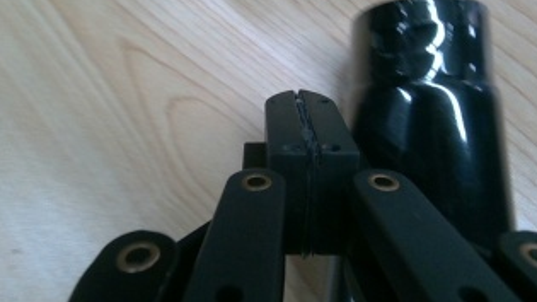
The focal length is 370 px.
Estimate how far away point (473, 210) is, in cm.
7.3
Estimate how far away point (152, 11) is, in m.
0.14
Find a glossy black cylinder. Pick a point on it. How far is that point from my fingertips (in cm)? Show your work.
Where the fingertips would meet: at (294, 122), depth ≈ 11.2 cm
Glossy black cylinder: at (425, 127), depth ≈ 7.8 cm
Ahead = object depth - fingertip depth = 7.8 - 11.2 = -3.4 cm
Right of the fingertips ≈ 2.5 cm
Down from the fingertips ≈ -0.1 cm
Distance = √(ahead² + right² + down²) = √((-3.4)² + 2.5² + (-0.1)²) = 4.2 cm
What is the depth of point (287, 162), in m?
0.08
